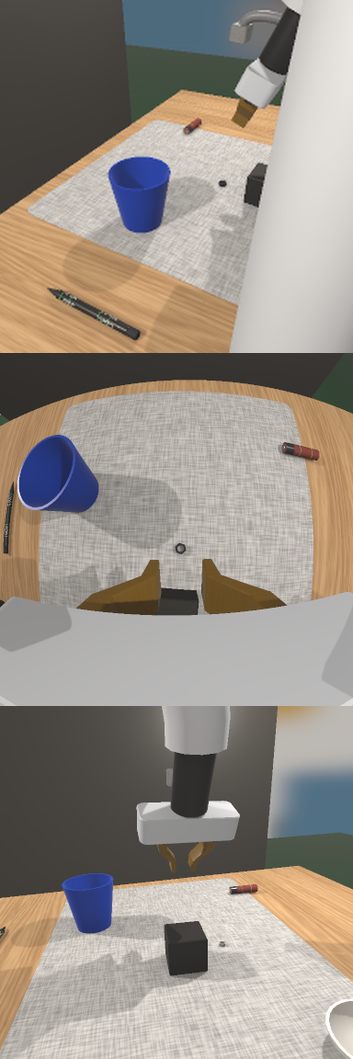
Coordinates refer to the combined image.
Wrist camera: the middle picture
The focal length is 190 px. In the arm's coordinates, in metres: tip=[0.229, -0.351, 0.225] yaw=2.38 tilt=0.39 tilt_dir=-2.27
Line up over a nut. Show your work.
Nut: pixel (177, 550)
Where the gripper would land: (183, 562)
Offset right in the image ≈ -0.008 m
Offset up in the image ≈ 0.016 m
Image right, in the arm's axes = (cos(yaw), sin(yaw)) = (cos(2.38), sin(2.38)) = (-0.724, 0.690)
Image up, in the arm's axes = (-sin(yaw), cos(yaw)) = (-0.690, -0.724)
Move = offset right · image right + offset up · image up = -0.008 · (-0.724, 0.690) + 0.016 · (-0.690, -0.724) = (-0.005, -0.017) m
Goal = tip + move = (0.229, -0.351) + (-0.005, -0.017) = (0.224, -0.368) m
Distance to move = √((-0.005)² + (-0.017)²) = 0.018 m
Lined up before the move (within 0.02 m)? 0.018 < 0.02, so yes
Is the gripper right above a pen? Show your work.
Pen: pixel (7, 519)
Where the gripper would land: (183, 562)
Offset right in the image ≈ -0.318 m
Offset up in the image ≈ 0.066 m
Image right, in the arm's axes = (cos(yaw), sin(yaw)) = (cos(2.38), sin(2.38)) = (-0.724, 0.690)
Image up, in the arm's axes = (-sin(yaw), cos(yaw)) = (-0.690, -0.724)
Move = offset right · image right + offset up · image up = -0.318 · (-0.724, 0.690) + 0.066 · (-0.690, -0.724) = (0.185, -0.267) m
Goal = tip + move = (0.229, -0.351) + (0.185, -0.267) = (0.414, -0.618) m
Distance to move = √(0.185² + (-0.267)²) = 0.325 m
Lined up (within 0.02 m)? 0.325 ≥ 0.02, so no
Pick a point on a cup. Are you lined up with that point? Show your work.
Cup: pixel (53, 474)
Where the gripper would land: (183, 562)
Offset right in the image ≈ -0.180 m
Offset up in the image ≈ 0.120 m
Image right, in the arm's axes = (cos(yaw), sin(yaw)) = (cos(2.38), sin(2.38)) = (-0.724, 0.690)
Image up, in the arm's axes = (-sin(yaw), cos(yaw)) = (-0.690, -0.724)
Move = offset right · image right + offset up · image up = -0.180 · (-0.724, 0.690) + 0.120 · (-0.690, -0.724) = (0.048, -0.211) m
Goal = tip + move = (0.229, -0.351) + (0.048, -0.211) = (0.277, -0.562) m
Distance to move = √(0.048² + (-0.211)²) = 0.216 m
Lined up (within 0.02 m)? 0.216 ≥ 0.02, so no
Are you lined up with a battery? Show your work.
Battery: pixel (299, 450)
Where the gripper would land: (183, 562)
Offset right in the image ≈ 0.181 m
Offset up in the image ≈ 0.158 m
Image right, in the arm's axes = (cos(yaw), sin(yaw)) = (cos(2.38), sin(2.38)) = (-0.724, 0.690)
Image up, in the arm's axes = (-sin(yaw), cos(yaw)) = (-0.690, -0.724)
Move = offset right · image right + offset up · image up = 0.181 · (-0.724, 0.690) + 0.158 · (-0.690, -0.724) = (-0.240, 0.010) m
Goal = tip + move = (0.229, -0.351) + (-0.240, 0.010) = (-0.011, -0.341) m
Distance to move = √((-0.240)² + 0.010²) = 0.240 m
Lined up (within 0.02 m)? 0.240 ≥ 0.02, so no
